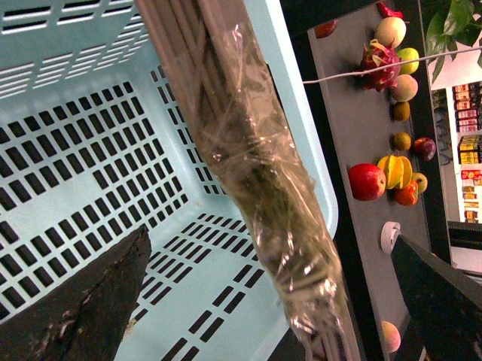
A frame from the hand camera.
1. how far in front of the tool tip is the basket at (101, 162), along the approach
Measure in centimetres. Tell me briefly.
Around 22.8 cm to go.
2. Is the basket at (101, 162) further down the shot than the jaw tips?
No.
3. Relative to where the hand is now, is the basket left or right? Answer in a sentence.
I'm going with left.
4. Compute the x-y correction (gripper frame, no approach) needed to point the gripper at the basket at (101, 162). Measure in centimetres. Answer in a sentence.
Go 16.8 cm left and 8.0 cm down.
